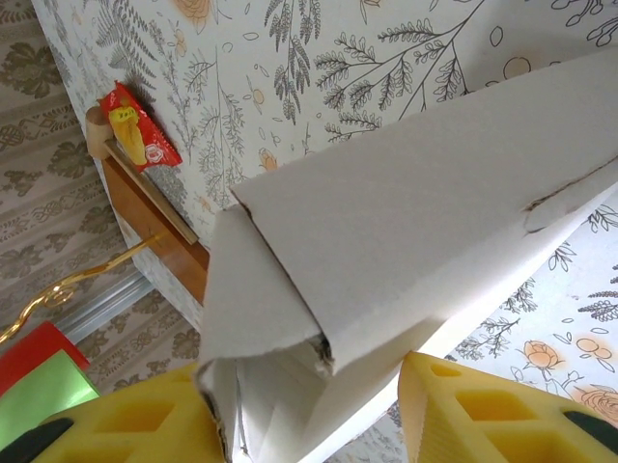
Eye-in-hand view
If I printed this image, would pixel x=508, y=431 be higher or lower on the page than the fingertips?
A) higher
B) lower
B
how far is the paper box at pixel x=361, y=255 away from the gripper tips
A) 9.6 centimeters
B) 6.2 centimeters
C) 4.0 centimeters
C
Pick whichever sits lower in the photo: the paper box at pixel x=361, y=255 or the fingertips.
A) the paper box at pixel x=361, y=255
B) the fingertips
B
